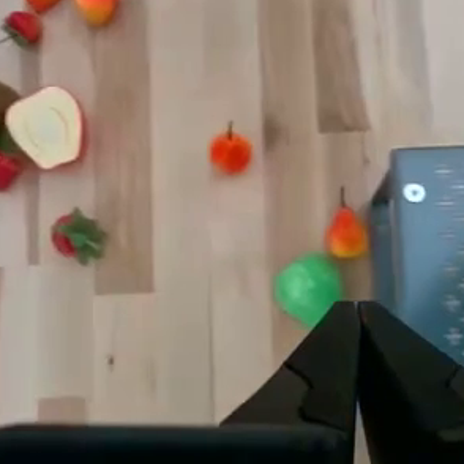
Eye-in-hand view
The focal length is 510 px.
### how far between the green fruit seen at <305, 284> and the small strawberry seen at <78, 234>
~16.6cm

### I'm curious how wide the small strawberry seen at <78, 234> is.
That'd be about 4.1cm.

### Could you estimate how far the green fruit seen at <305, 284> is from the camera?
I'd say 36.3cm.

